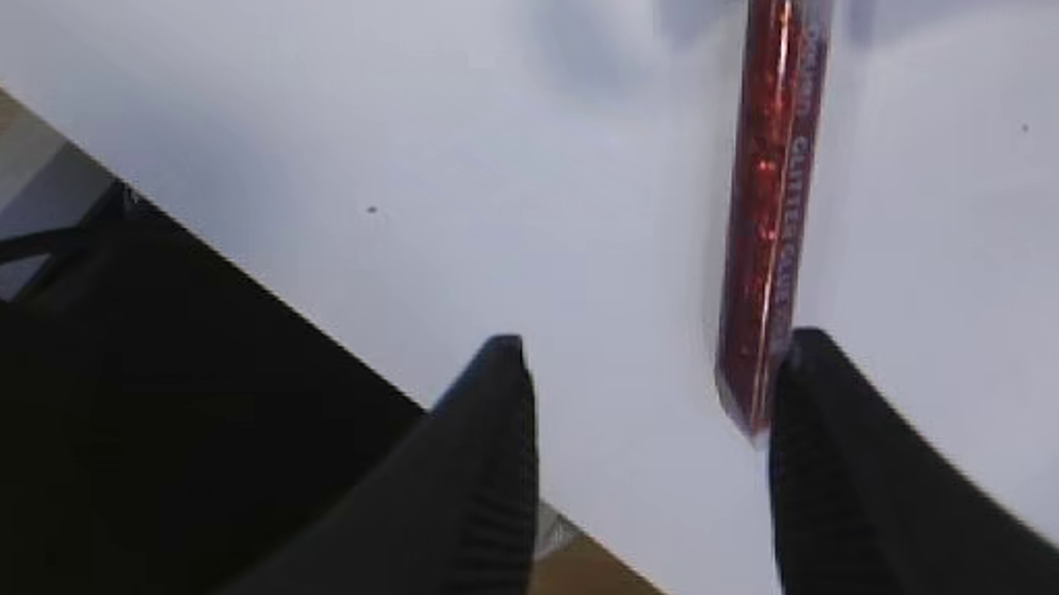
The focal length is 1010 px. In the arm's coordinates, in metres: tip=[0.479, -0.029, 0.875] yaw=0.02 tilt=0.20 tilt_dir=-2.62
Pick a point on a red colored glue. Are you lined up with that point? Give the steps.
Red colored glue: at (778, 102)
Going straight down, the gripper lands at: (715, 66)
Error right in the picture ≈ 0.013 m
Error up in the picture ≈ 0.000 m
Picture right, in the arm's axes = (cos(yaw), sin(yaw)) = (cos(0.02), sin(0.02)) = (1.000, 0.020)
Picture up, in the arm's axes = (-sin(yaw), cos(yaw)) = (-0.020, 1.000)
Move = error right * picture right + error up * picture up = 0.013 * (1.000, 0.020) + 0.000 * (-0.020, 1.000) = (0.013, 0.000) m
Target = tip + move = (0.479, -0.029) + (0.013, 0.000) = (0.492, -0.029) m
Distance to move = sqrt(0.013^2 + 0.000^2) = 0.013 m
Lined up (within 0.02 m)? 0.013 < 0.02, so yes
